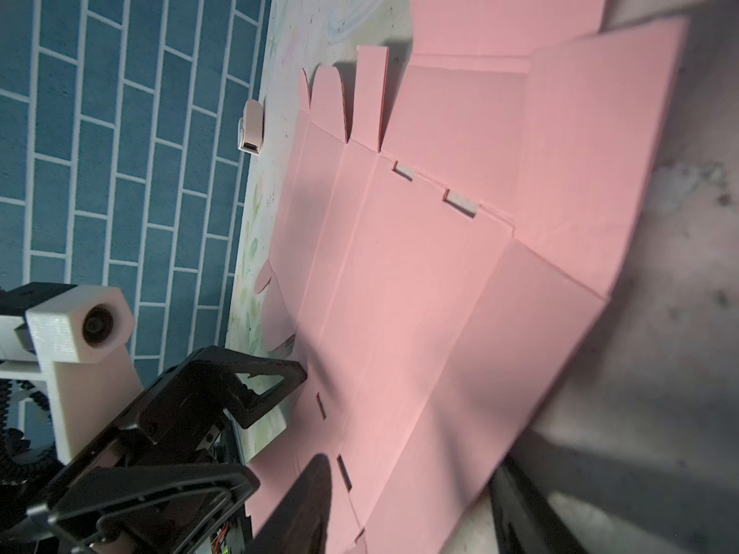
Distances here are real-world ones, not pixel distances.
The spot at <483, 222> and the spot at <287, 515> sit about 9.1 cm from each other.
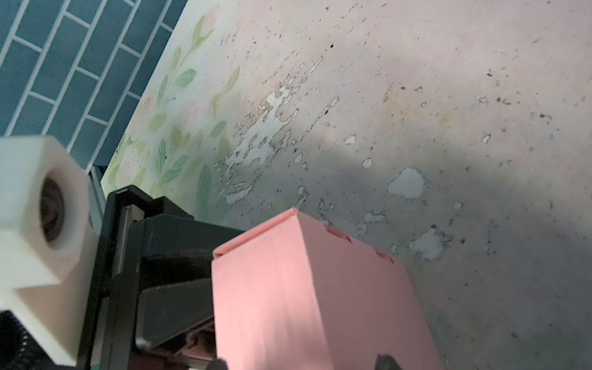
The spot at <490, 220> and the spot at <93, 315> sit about 18.4 cm from each other.
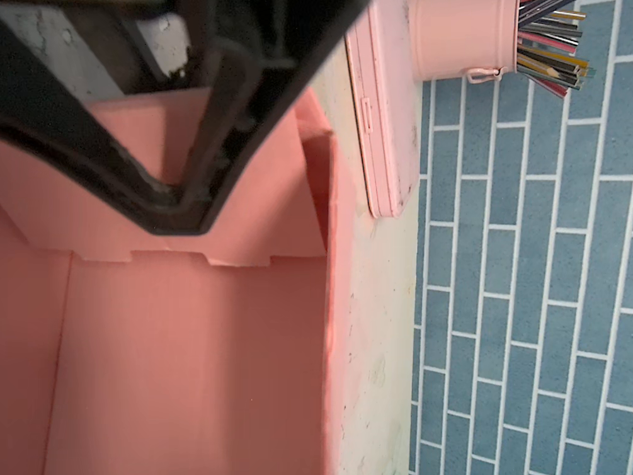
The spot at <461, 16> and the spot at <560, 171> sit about 23.7 cm from each other.
